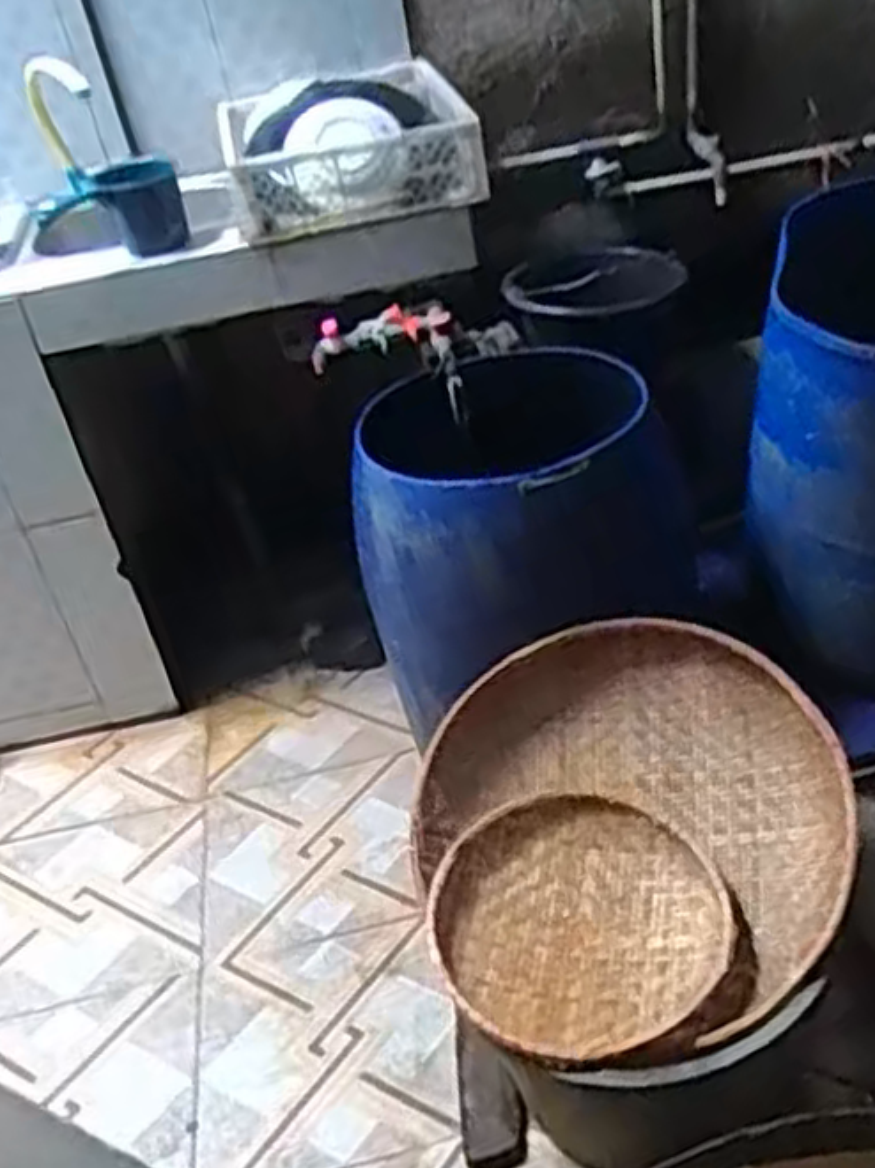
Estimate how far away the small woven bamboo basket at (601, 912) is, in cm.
148.3
